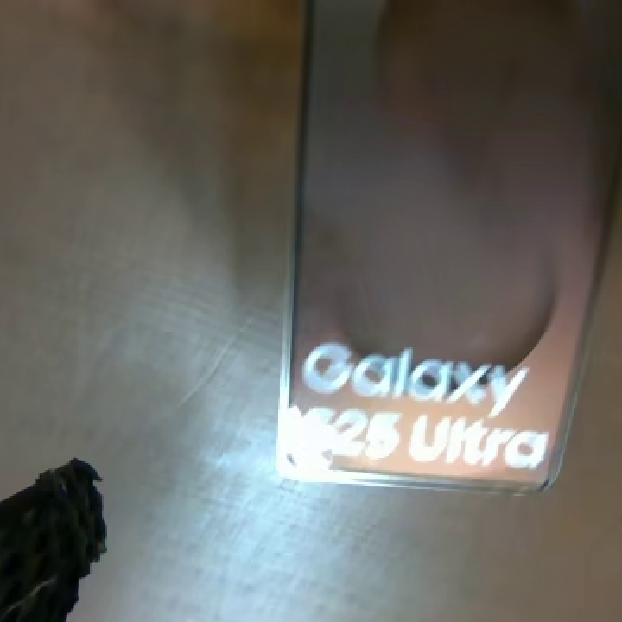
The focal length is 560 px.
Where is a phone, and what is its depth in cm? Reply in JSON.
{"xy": [474, 94], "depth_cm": 12.6}
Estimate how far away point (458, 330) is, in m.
0.14
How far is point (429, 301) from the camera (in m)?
0.14
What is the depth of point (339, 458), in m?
0.16
